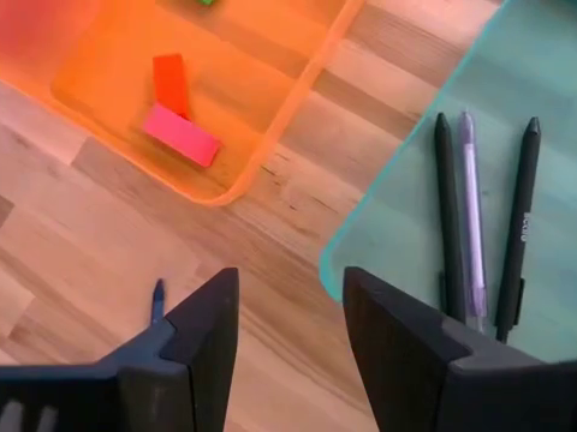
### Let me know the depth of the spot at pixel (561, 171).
10.6 inches.

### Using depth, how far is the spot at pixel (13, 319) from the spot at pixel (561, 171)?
15.1 inches.

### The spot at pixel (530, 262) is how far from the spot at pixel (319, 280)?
5.4 inches.

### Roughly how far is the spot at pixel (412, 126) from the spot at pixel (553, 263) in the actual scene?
5.0 inches.

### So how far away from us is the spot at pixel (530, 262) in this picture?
10.3 inches.

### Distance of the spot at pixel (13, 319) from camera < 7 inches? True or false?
False.

